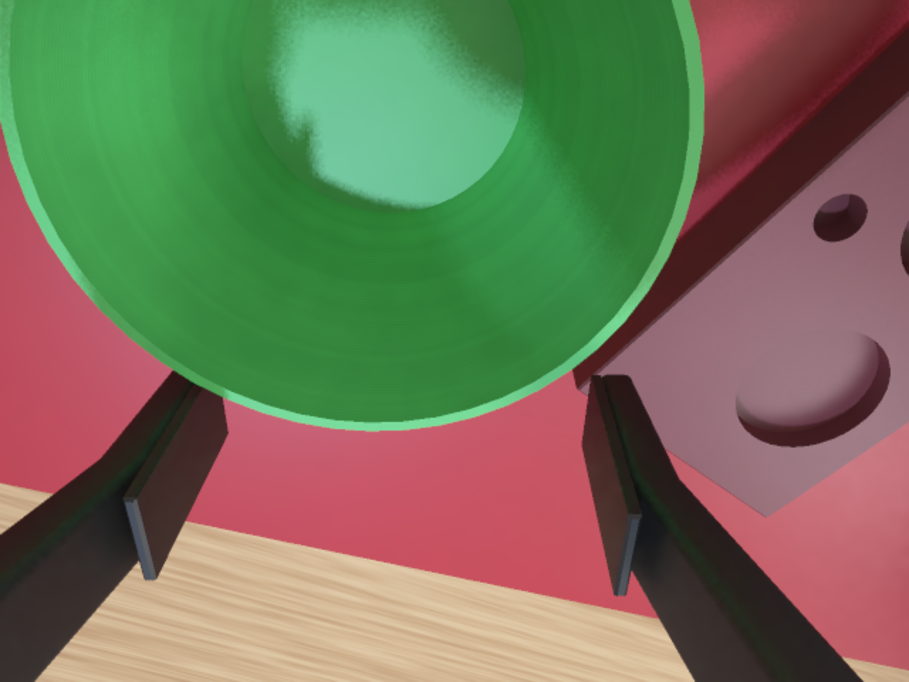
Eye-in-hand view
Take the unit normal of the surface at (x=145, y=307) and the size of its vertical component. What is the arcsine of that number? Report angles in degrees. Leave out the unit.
10

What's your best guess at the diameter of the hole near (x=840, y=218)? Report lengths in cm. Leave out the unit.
1.0

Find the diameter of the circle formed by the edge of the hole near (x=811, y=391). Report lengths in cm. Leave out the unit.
3.4

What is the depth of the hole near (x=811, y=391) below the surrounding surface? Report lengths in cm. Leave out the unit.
0.5

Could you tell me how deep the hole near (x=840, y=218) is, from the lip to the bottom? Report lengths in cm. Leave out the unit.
0.8

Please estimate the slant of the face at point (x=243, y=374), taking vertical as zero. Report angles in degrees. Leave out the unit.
11

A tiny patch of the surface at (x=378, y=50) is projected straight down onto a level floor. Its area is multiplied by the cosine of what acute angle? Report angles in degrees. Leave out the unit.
0

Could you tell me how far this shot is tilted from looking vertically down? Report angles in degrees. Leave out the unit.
34

